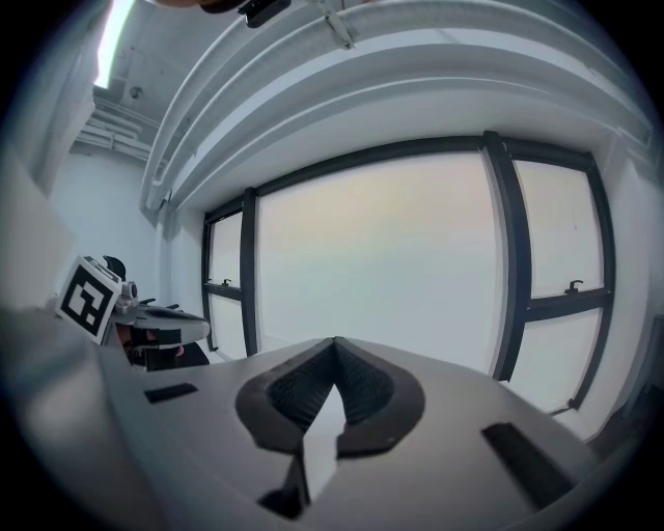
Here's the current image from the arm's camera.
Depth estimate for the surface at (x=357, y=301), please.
About 841 millimetres
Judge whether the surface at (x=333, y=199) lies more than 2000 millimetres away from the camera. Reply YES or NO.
NO
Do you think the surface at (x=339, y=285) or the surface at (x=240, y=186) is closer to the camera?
The surface at (x=339, y=285)
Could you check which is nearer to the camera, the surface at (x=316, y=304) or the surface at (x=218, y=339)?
The surface at (x=316, y=304)
